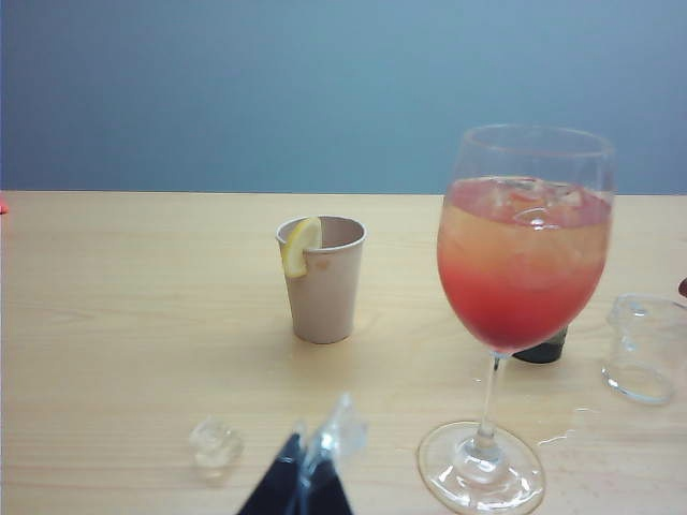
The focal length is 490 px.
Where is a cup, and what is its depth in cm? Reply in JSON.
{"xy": [320, 295], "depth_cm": 39.1}
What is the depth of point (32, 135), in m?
0.76
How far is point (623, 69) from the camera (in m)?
0.73
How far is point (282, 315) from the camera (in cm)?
45.9
